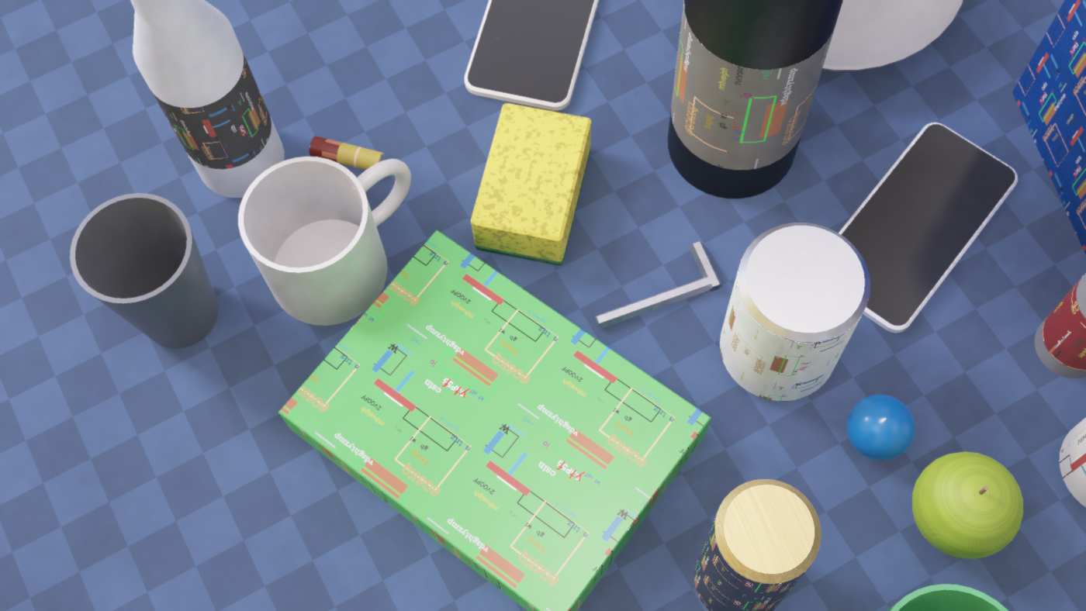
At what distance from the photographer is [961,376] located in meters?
0.801

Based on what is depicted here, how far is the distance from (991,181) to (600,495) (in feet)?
1.129

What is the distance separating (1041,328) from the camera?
79.9cm

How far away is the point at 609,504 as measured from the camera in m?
0.739

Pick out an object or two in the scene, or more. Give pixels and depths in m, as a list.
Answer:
- ball [880,427]: 0.750 m
- can [757,547]: 0.628 m

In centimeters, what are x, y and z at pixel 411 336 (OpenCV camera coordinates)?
(-8.1, 1.9, 78.3)

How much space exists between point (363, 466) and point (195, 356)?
0.151 metres

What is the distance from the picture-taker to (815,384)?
777 mm

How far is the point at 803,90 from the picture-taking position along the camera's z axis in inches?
29.48

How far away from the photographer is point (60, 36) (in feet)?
3.025

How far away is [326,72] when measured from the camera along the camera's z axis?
90.3cm

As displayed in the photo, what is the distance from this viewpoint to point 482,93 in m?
0.887

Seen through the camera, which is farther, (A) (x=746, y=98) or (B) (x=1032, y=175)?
(B) (x=1032, y=175)

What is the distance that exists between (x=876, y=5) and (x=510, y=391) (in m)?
0.397

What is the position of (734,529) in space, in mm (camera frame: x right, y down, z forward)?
(95, 112, 632)

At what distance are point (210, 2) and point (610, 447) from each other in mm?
454

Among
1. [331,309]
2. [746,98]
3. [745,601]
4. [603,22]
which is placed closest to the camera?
[745,601]

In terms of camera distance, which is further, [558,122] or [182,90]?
[558,122]
